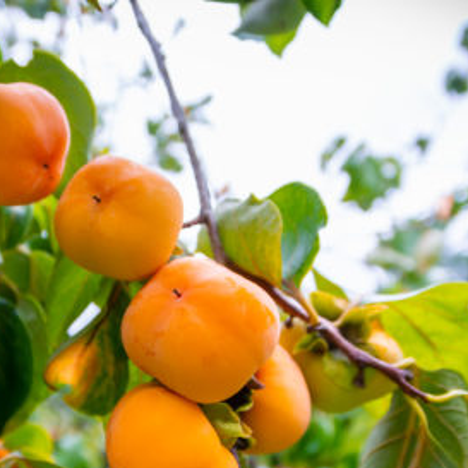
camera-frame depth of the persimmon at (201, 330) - 35 centimeters
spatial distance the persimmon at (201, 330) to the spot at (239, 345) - 2 centimeters
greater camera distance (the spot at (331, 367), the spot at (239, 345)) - The spot at (331, 367)
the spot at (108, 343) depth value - 44 centimeters
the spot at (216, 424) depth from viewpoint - 37 centimeters
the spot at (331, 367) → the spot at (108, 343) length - 13 centimeters
